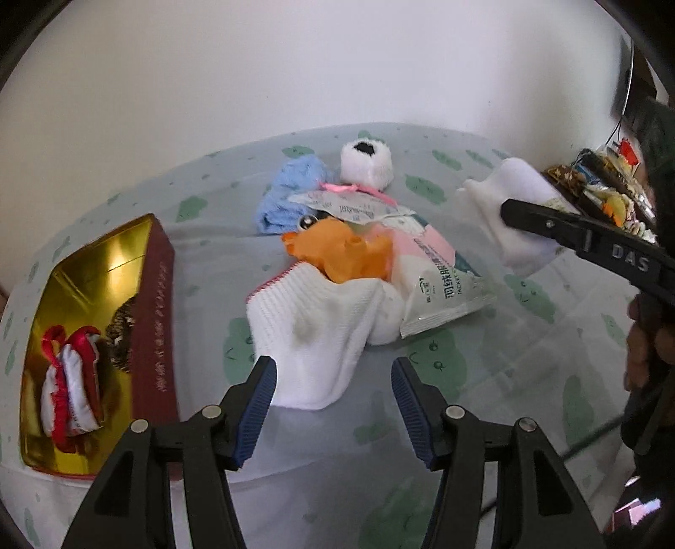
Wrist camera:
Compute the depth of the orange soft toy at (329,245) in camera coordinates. 7.1in.
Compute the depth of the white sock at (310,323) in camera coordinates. 5.8in.
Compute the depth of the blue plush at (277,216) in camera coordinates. 9.2in.
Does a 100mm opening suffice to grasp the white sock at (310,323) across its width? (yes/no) Yes
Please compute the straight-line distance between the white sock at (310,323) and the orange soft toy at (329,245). It comes to 2.4in.
